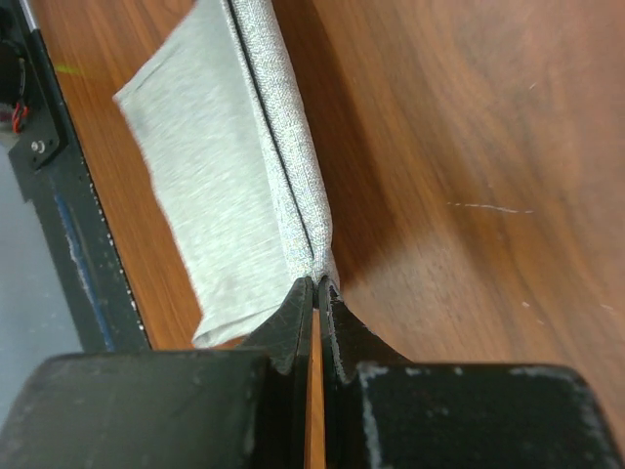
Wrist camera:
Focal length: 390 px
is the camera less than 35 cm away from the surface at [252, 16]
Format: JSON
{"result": true}
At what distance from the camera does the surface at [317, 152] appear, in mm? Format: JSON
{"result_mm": 267}
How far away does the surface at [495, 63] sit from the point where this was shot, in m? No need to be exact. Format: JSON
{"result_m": 0.21}
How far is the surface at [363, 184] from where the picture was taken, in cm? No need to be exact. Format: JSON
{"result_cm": 25}
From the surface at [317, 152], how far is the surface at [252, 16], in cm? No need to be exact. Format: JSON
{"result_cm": 10}
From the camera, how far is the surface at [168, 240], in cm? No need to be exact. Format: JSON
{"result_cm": 35}
